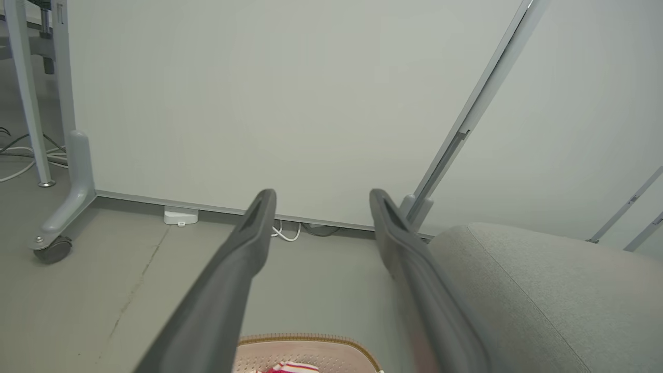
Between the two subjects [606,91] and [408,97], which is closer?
[408,97]

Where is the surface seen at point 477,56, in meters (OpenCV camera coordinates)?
(0.382, -0.325, 0.657)

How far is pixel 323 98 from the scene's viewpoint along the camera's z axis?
25.38 inches

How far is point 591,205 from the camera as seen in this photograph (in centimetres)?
109.3

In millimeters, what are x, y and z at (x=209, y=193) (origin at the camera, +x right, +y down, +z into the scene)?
(-355, 41, 727)

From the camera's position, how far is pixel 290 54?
22.79 inches

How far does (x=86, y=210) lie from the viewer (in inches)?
26.77

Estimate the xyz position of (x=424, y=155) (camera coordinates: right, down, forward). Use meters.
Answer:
(0.291, -0.076, 0.796)

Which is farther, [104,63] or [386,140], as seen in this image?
[386,140]

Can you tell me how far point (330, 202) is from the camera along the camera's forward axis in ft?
2.705

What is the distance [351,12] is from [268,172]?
1.483ft

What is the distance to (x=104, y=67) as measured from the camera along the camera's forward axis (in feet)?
1.713

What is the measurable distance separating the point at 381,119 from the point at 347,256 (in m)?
0.463

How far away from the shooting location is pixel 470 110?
2.457 ft

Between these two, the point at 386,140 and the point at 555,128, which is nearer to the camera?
the point at 386,140

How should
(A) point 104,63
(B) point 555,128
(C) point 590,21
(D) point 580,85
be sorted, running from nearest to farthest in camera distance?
(A) point 104,63 → (C) point 590,21 → (D) point 580,85 → (B) point 555,128

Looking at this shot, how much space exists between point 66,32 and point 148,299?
58.3 centimetres

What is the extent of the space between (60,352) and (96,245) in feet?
0.851

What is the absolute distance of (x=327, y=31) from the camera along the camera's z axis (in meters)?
0.568

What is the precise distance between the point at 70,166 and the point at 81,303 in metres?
0.336

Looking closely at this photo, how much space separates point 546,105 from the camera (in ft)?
2.527

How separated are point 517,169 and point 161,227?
1.179 m

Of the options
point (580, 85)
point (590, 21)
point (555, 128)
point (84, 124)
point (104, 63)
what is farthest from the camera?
point (555, 128)
